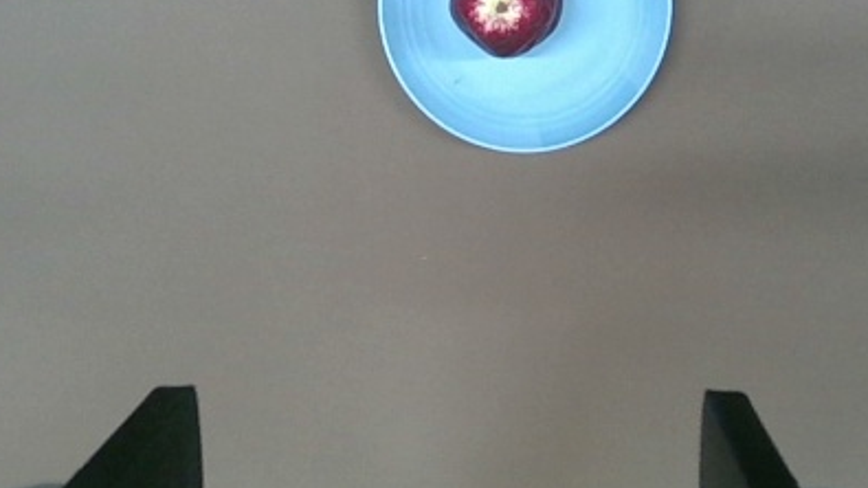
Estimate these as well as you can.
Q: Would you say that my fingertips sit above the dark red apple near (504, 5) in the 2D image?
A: no
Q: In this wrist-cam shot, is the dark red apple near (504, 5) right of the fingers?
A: yes
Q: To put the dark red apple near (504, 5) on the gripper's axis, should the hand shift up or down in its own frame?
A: up
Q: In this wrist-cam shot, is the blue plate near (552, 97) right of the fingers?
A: yes
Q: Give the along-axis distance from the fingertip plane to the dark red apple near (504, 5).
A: 14.3 in
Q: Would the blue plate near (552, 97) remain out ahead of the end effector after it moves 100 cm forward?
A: no
